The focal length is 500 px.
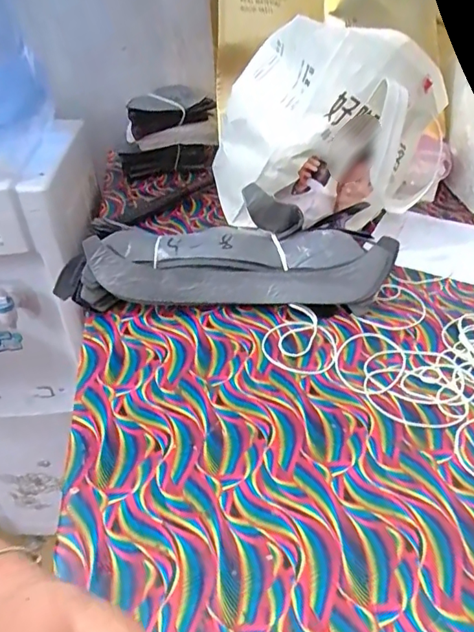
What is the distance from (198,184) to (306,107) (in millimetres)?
255

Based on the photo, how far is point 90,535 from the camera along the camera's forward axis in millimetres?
342

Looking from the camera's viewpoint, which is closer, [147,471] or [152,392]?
[147,471]

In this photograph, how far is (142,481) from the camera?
14.51 inches

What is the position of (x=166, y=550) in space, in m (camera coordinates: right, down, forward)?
(-0.047, 0.155, 0.332)

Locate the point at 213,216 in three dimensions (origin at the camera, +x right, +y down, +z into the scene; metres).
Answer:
(-0.033, -0.140, 0.704)

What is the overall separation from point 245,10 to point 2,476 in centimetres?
86.6

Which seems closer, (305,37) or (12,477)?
(305,37)

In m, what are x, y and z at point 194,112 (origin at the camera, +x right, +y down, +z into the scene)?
(-0.069, -0.332, 0.819)

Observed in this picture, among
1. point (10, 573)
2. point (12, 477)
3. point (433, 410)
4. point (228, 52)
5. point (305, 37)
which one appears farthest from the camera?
point (12, 477)

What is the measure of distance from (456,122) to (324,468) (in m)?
0.601

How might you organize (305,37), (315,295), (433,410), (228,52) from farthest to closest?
(228,52) > (305,37) > (315,295) > (433,410)

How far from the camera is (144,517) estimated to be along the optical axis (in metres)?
0.350

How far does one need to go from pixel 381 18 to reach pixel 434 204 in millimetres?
292

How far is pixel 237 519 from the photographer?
347 millimetres

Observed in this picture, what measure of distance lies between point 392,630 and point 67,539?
0.215m

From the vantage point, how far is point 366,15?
0.761m

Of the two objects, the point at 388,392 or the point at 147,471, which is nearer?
the point at 147,471

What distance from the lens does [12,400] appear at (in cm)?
81.8

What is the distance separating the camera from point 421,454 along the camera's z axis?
38.7 centimetres

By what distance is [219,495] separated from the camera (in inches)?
14.25

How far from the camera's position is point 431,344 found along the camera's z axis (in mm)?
487

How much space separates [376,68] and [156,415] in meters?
0.421
